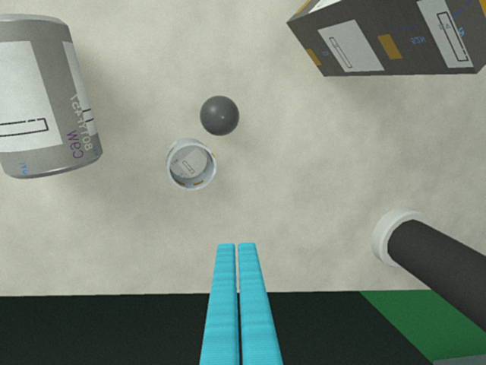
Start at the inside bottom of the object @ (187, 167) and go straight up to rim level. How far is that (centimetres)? 3.3 cm.
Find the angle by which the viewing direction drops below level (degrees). 65°.
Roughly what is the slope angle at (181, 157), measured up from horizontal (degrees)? 0°.
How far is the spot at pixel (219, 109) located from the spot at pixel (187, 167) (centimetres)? 7.8 cm.
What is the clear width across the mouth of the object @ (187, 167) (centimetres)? 4.3 cm.
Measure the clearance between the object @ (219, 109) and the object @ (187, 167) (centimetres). 1.3 cm.
